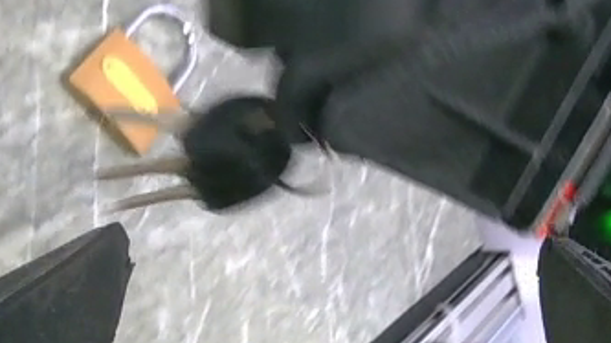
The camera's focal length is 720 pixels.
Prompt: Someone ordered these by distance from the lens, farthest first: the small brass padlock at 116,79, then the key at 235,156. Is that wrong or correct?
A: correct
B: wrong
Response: A

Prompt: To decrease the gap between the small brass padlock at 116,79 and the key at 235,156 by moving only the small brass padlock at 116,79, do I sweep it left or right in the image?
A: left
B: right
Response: B

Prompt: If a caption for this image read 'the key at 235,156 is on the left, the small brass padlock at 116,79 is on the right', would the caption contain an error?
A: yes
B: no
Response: A

